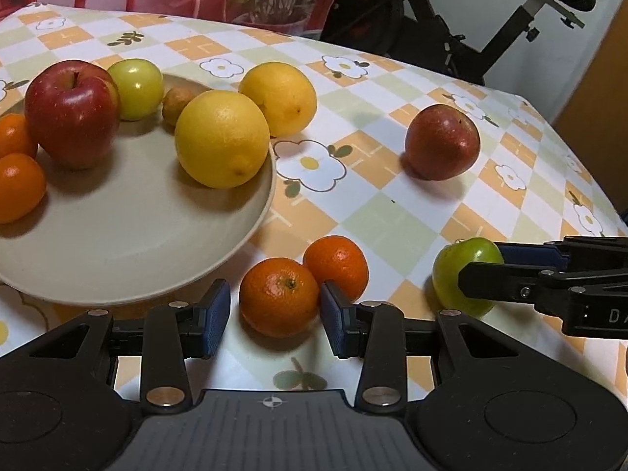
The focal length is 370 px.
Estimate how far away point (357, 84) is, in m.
0.388
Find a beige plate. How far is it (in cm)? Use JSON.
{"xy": [126, 230], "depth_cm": 19.0}
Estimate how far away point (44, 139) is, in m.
0.177
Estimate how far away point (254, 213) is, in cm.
19.5
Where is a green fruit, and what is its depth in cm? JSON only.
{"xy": [475, 250], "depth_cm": 18.0}
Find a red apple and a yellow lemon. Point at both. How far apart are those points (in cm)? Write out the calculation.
Red apple: at (72, 101), depth ≈ 17.4 cm
Yellow lemon: at (221, 135), depth ≈ 19.0 cm
Difference in the image plane ≈ 8.5 cm
Depth difference = 19.0 - 17.4 = 1.6 cm
Straight-line distance = sqrt(difference in the image plane^2 + depth difference^2) = sqrt(8.5^2 + 1.6^2) = 8.6 cm
